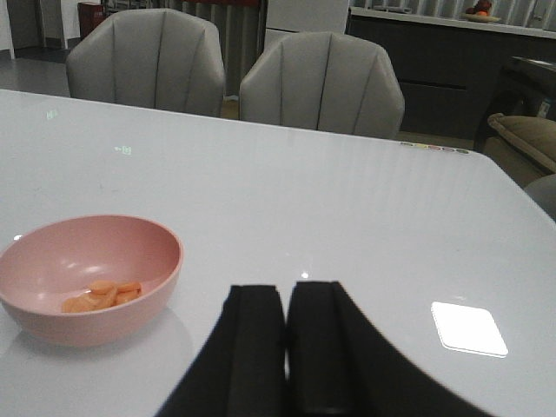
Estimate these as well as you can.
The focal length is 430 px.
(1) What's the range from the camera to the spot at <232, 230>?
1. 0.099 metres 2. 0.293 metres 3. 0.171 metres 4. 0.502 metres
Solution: 4
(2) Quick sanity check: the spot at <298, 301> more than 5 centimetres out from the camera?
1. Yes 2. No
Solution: 1
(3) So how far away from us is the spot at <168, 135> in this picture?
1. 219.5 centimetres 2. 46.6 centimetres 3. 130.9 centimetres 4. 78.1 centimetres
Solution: 4
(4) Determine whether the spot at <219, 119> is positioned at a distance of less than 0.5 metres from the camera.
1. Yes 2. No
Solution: 2
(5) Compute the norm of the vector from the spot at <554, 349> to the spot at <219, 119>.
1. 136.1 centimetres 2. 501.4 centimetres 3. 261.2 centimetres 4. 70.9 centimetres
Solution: 4
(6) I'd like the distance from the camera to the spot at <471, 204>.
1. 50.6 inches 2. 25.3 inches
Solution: 2
